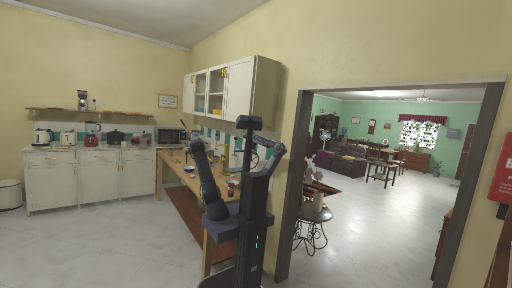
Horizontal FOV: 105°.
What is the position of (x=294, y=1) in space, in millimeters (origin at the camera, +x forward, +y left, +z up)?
(1721, -334, 1237)

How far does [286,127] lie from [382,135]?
29.126 feet

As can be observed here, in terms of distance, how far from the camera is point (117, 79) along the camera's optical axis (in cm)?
333.8

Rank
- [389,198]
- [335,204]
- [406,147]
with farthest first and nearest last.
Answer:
[406,147]
[389,198]
[335,204]

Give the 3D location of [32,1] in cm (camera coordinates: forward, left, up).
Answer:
(253.6, 286.0, 182.4)

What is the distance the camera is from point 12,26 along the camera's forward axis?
8.504 feet

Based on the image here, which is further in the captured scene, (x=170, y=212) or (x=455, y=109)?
(x=455, y=109)

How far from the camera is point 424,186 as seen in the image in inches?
228.85

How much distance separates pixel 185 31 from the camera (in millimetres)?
3034

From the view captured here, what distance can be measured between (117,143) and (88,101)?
2.705 feet

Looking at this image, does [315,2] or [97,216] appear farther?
[97,216]

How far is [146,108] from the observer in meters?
3.67

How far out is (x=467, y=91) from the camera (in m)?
5.27

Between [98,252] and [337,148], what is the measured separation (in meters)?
6.36

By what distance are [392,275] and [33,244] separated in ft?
12.93

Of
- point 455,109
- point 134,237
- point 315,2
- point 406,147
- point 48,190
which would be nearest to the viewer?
point 315,2

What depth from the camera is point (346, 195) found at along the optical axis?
4478 millimetres

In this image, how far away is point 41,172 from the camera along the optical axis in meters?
2.57

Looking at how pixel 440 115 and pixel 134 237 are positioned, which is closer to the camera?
pixel 134 237

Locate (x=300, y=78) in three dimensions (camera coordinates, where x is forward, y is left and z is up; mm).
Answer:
(1679, -377, 555)

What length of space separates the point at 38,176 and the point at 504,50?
4.29m

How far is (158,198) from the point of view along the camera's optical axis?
10.951 feet

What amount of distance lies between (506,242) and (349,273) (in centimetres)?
185.8
